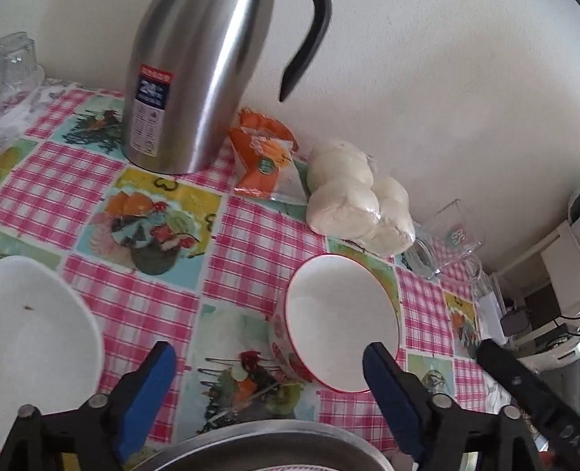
Input: I need the actual distance from the point at (147, 201) to the point at (339, 309), not the on-screen one. In mm, please.
Output: Around 212 mm
Input: How far is it from the point at (391, 344) over to the point at (230, 304) (mm)?
Output: Around 143 mm
Input: How far into the scene is the point at (339, 309), counting from the camera (mm)?
Output: Around 246 mm
Input: From this vantage point, how far off is the point at (32, 251) (mm)?
Output: Around 155 mm
Input: what is distance of the point at (248, 387) to the camera
In mm, please.
Output: Around 190 mm
Input: What's the distance from my viewpoint to the point at (230, 304) (mm)?
Output: Around 223 mm
Input: If I'm looking through this camera, how far away is the point at (391, 344) (mm)?
Output: Around 209 mm
Input: Along the viewing direction, how far away is the point at (137, 415) (mm)?
Output: Around 61 mm
